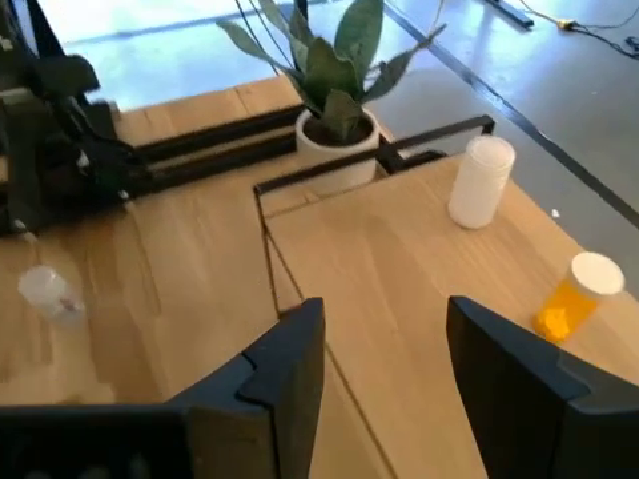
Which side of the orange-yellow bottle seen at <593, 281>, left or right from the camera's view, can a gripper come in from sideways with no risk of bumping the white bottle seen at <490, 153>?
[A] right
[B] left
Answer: A
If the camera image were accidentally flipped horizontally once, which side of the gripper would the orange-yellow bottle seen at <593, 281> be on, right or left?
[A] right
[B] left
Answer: B
